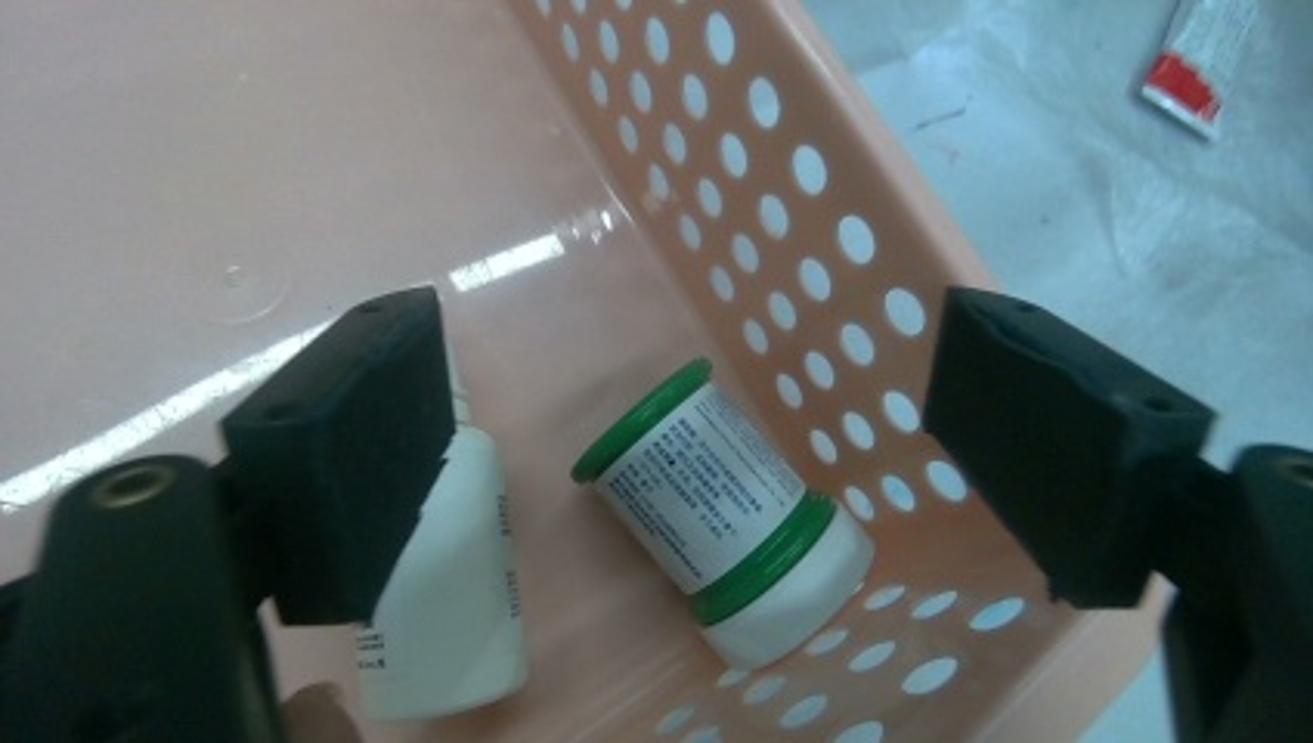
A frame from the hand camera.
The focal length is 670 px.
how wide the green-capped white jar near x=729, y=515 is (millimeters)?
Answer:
That'd be about 33 mm.
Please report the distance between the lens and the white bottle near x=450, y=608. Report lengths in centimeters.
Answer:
The camera is 12.3 cm from the white bottle near x=450, y=608.
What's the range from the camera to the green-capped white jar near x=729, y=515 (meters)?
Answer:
0.129 m or so.
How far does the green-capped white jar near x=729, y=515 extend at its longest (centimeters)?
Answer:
Estimated 5.5 cm.
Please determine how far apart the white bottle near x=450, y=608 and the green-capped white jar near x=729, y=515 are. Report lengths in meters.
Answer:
About 0.054 m, straight-line.
